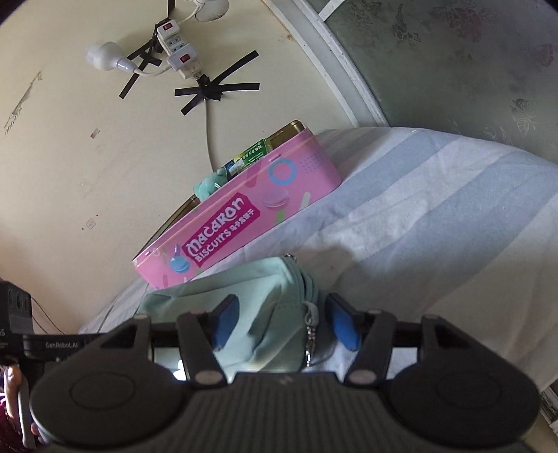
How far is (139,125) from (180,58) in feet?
0.659

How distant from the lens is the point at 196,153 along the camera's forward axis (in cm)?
58.9

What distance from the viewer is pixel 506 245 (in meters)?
0.106

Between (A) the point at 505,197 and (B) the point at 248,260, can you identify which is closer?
(A) the point at 505,197

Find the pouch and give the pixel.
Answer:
[251, 289]

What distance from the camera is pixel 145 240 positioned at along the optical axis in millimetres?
651

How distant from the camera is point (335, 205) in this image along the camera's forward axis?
244 millimetres

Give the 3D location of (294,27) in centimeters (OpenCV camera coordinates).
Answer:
(2.1, -50.0, 45.8)

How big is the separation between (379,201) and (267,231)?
13.3 centimetres

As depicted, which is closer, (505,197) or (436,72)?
(505,197)

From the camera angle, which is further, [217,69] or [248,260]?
[217,69]

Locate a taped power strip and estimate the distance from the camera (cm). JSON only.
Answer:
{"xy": [174, 52], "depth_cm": 43.9}

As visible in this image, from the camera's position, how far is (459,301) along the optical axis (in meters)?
0.108

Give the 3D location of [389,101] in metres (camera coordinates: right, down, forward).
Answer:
(0.231, -0.311, 0.490)

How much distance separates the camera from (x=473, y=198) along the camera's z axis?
14.0 cm

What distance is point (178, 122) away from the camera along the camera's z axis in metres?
0.548

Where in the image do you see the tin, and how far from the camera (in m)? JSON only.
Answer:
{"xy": [243, 216], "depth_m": 0.283}

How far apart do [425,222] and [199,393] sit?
162 millimetres

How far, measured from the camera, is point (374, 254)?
16.6cm

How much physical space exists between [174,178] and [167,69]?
27.5 centimetres
